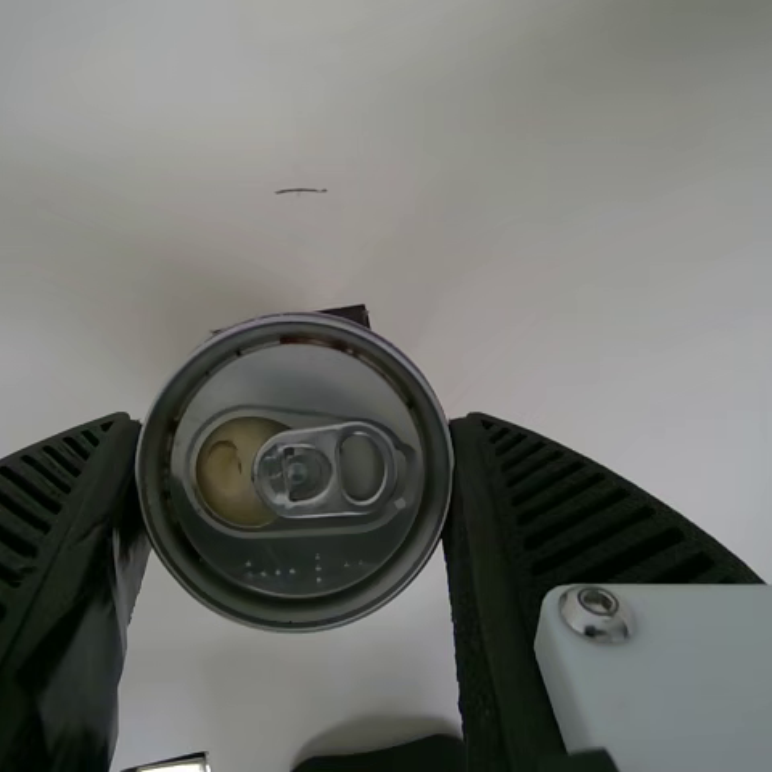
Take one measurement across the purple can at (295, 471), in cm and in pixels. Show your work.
True size ≈ 5.6 cm
Opposite edges: (263, 316), (329, 628)
Apparent size = sqrt((329 - 263)^2 + (628 - 316)^2) = 319 px
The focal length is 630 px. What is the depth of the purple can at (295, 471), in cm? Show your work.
Depth = focal length * true size / apparent size = 630 * 5.6 / 319 = 11.1 cm
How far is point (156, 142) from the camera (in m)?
0.284
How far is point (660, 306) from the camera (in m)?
0.293
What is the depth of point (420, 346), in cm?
28.7
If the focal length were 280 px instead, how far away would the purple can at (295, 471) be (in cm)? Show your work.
Depth = focal length * true size / apparent size = 280 * 5.6 / 319 = 4.9 cm
